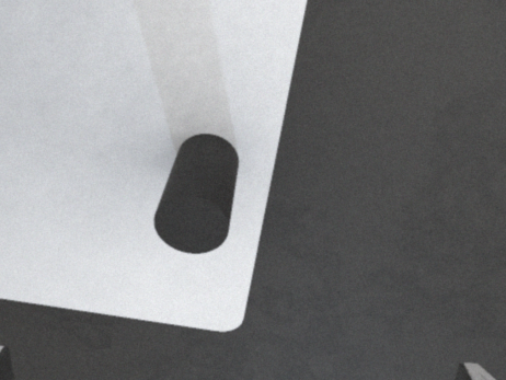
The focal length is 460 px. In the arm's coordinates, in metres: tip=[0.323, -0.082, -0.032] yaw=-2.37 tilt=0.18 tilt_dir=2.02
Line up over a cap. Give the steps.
Cap: pixel (198, 195)
Spot straight below the gripper: (252, 184)
Offset right in the image ≈ -0.011 m
Offset up in the image ≈ 0.016 m, after correcting for the viewing angle (in raw pixels, the point is below the landing spot)
Image right, in the arm's axes = (cos(yaw), sin(yaw)) = (cos(-2.37), sin(-2.37)) = (-0.717, -0.697)
Image up, in the arm's axes = (-sin(yaw), cos(yaw)) = (0.697, -0.717)
Move = offset right × image right + offset up × image up = -0.011 × (-0.717, -0.697) + 0.016 × (0.697, -0.717) = (0.019, -0.004) m
Goal = tip + move = (0.323, -0.082) + (0.019, -0.004) = (0.342, -0.086) m
Distance to move = √(0.019² + (-0.004)²) = 0.019 m
Lined up already (within 0.02 m)? 0.019 < 0.02, so yes
